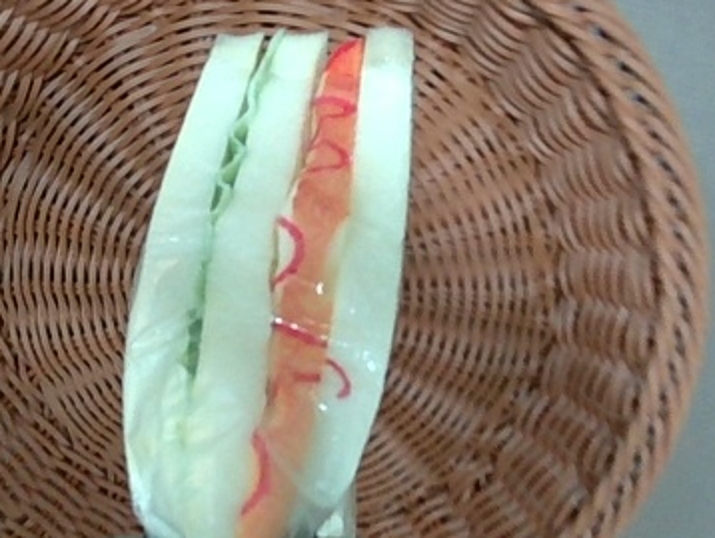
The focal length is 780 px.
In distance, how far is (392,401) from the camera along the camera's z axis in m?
0.31

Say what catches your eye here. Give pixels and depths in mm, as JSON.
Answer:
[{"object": "basket", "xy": [18, 207], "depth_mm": 293}, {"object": "wrapped sandwich", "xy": [274, 329], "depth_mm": 136}]

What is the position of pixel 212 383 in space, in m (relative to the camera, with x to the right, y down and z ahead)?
(-0.025, 0.019, 0.131)

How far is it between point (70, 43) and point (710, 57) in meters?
0.23

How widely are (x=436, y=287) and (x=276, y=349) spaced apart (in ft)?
0.53

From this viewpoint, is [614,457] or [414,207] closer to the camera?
[614,457]

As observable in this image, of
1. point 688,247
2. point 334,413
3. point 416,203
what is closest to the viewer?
point 334,413

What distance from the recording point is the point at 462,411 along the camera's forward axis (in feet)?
1.01

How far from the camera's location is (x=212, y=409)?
0.425 feet

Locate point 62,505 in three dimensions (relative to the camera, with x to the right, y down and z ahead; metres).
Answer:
(-0.119, 0.095, 0.304)

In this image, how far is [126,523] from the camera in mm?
313

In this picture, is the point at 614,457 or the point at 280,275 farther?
the point at 614,457

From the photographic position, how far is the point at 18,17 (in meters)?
0.25

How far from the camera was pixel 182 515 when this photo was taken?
0.404ft

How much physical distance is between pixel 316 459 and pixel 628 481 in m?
0.17

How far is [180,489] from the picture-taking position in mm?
124

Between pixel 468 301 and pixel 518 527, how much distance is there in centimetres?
8.3

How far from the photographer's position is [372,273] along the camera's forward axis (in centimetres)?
14.2
